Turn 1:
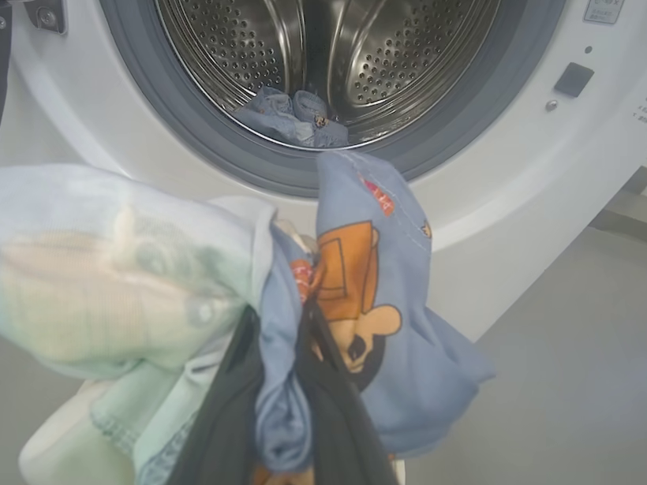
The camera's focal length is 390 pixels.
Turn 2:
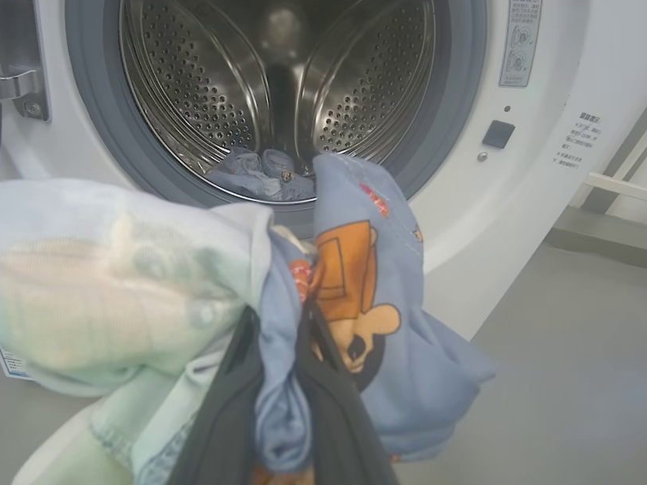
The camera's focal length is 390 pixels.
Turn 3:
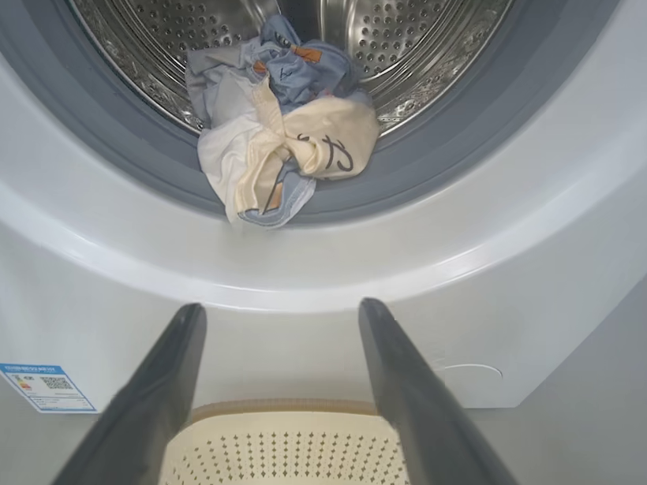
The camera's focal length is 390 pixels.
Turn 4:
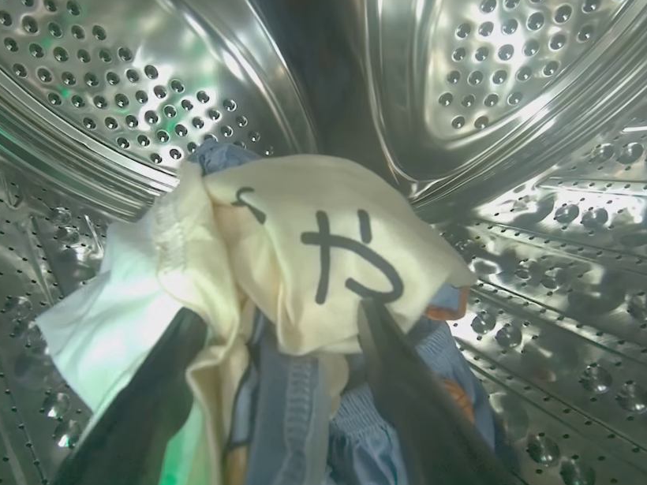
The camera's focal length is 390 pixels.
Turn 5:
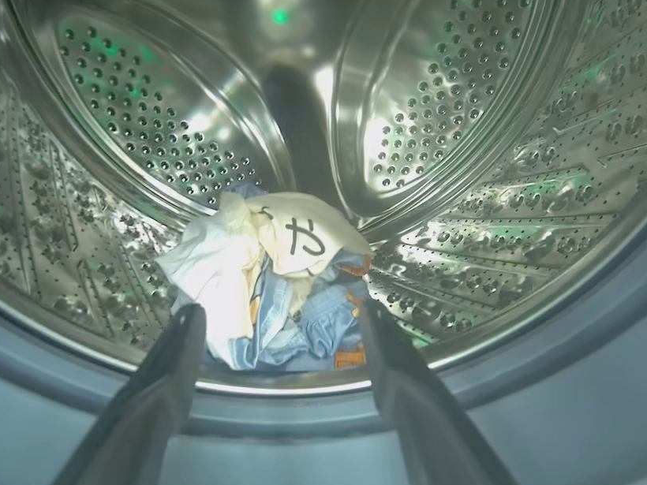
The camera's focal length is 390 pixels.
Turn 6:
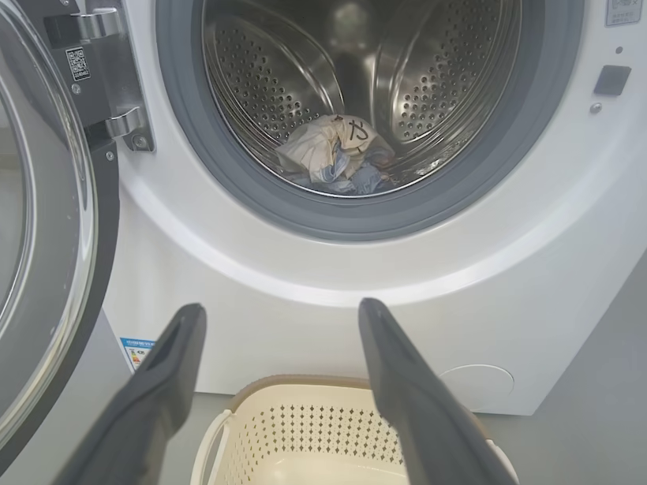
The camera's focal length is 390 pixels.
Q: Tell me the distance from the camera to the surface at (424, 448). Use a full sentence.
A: The z-distance from the camera to the surface at (424, 448) is 6.4 centimeters.
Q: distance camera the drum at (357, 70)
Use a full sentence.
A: From where the picture was taken, the drum at (357, 70) is about 63.5 centimeters away.
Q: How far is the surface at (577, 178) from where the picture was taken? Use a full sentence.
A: The image puts the surface at (577, 178) at a depth of 35.1 centimeters.
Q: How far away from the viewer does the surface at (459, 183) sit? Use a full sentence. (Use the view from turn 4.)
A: Measured from the camera, the surface at (459, 183) is 28.3 centimeters away.
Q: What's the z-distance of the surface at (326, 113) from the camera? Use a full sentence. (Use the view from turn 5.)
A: Judging by eye, the surface at (326, 113) is 36.6 centimeters from the camera.
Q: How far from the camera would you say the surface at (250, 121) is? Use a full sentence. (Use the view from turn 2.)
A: The distance from the camera to the surface at (250, 121) is 64.5 centimeters.
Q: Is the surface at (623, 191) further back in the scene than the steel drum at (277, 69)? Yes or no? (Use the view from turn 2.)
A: Yes.
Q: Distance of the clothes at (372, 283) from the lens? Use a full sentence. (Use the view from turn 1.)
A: Measured from the camera, the clothes at (372, 283) are 9.2 centimeters away.
